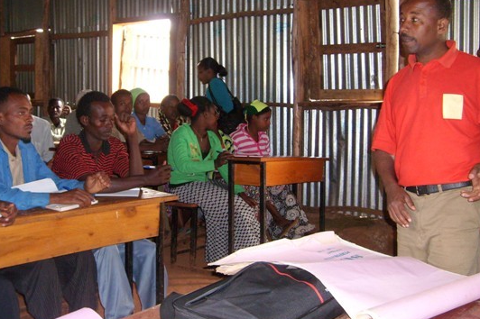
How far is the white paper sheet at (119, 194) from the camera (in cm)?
320.7
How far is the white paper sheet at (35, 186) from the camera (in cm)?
289.6
